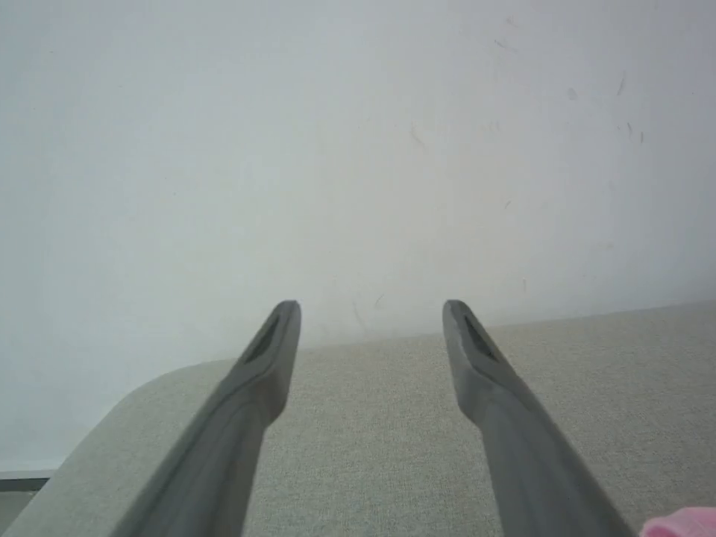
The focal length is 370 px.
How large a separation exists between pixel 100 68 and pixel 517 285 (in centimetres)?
64.0

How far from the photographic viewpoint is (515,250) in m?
0.53

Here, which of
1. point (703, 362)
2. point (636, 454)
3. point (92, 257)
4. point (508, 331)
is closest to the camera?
point (636, 454)

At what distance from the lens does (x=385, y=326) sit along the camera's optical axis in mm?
592

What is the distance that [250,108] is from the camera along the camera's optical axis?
0.48 metres

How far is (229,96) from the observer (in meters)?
0.48

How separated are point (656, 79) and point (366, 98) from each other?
36.9 cm

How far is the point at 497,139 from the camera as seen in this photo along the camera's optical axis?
1.537 feet

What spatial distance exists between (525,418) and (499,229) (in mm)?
490

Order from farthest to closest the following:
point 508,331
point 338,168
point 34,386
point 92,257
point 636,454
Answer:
1. point 34,386
2. point 92,257
3. point 338,168
4. point 508,331
5. point 636,454

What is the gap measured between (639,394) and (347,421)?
9.60 inches

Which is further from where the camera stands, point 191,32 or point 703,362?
point 191,32

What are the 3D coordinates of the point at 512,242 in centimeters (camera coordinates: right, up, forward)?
(22.4, 3.7, 52.2)

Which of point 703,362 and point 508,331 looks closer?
point 703,362

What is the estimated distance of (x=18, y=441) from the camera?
761mm

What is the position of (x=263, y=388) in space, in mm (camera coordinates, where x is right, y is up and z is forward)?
(-20, -26, 82)

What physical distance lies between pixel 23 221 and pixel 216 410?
682mm

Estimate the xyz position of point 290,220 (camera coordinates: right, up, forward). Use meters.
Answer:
(-0.096, 0.069, 0.535)

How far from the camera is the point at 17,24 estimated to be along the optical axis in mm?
459

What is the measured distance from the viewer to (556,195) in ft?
1.61

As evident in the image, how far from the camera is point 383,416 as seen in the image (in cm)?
32.0

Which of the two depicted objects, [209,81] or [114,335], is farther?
[114,335]

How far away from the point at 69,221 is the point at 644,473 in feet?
2.36
